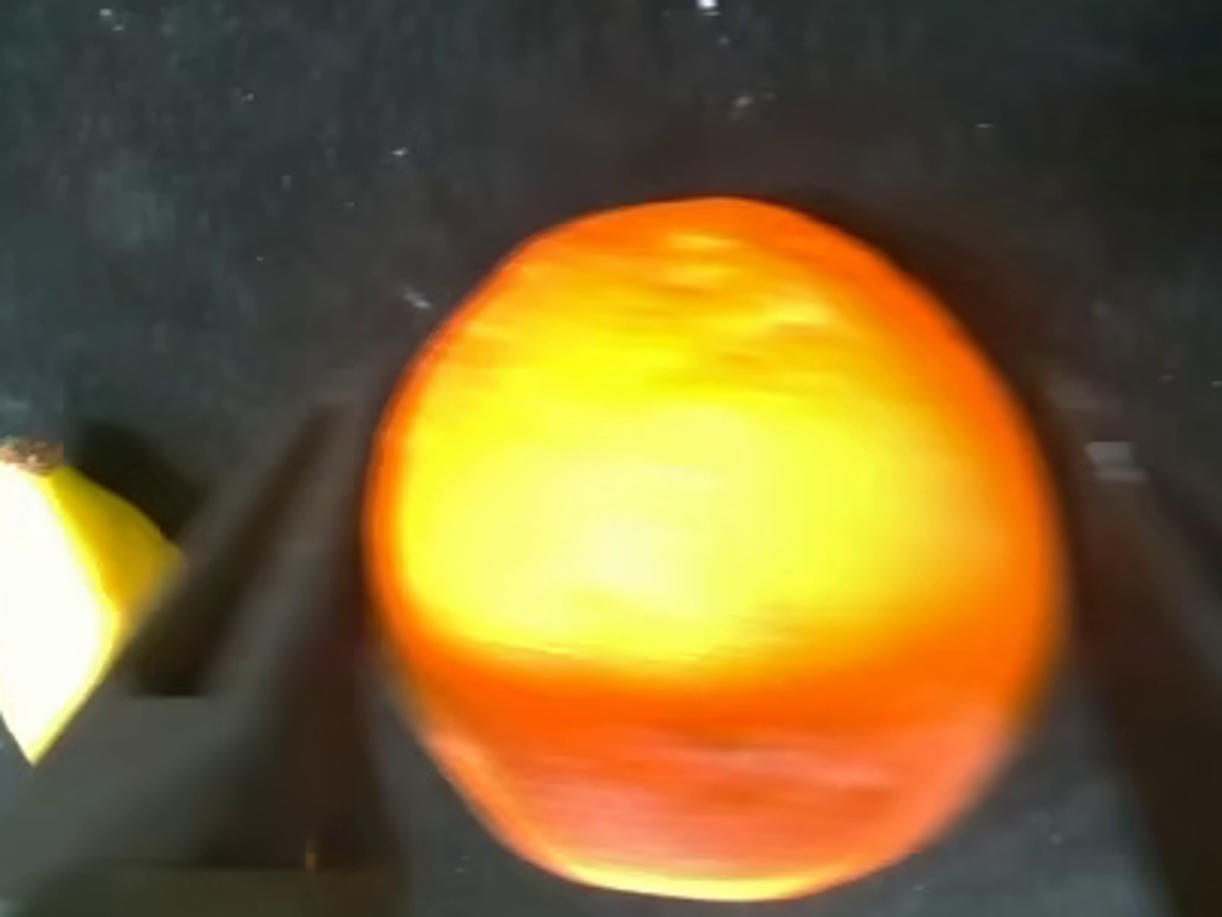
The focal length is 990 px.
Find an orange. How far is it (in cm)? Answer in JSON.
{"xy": [715, 534], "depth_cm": 8.8}
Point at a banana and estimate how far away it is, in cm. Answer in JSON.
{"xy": [77, 555], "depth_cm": 13.3}
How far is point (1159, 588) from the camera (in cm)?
9.1
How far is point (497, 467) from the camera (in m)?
0.10
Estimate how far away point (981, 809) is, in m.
0.18
